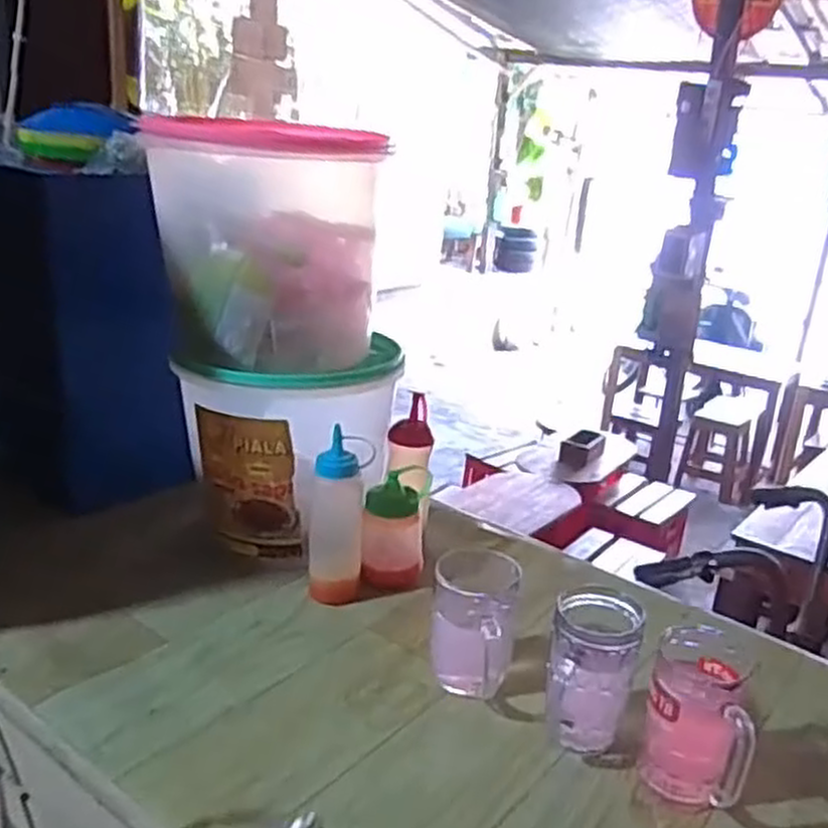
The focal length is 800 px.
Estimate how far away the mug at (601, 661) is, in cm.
67.2
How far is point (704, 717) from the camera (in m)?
0.597
